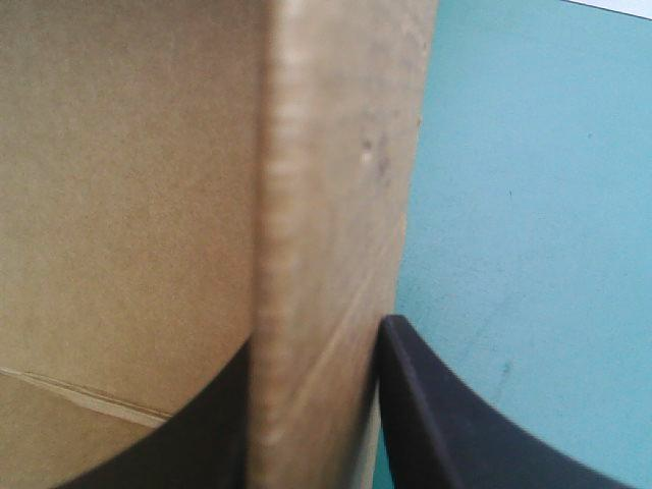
- Which is closer to the camera if you compare the spot at pixel <593, 201> and the spot at pixel <120, 132>?
- The spot at pixel <120, 132> is the nearer one.
- Measure the straight-line distance from the spot at pixel <593, 201> to the spot at pixel <120, 132>. [mm]
- Estimated: 401 millimeters.
- So how far away from us is the spot at pixel <188, 256> in this picture? [mm]
- About 154 millimeters.
- From the camera's point of view, how much farther is the spot at pixel <613, 80> than the spot at pixel <392, 459>? [mm]
- Close to 361 millimeters.
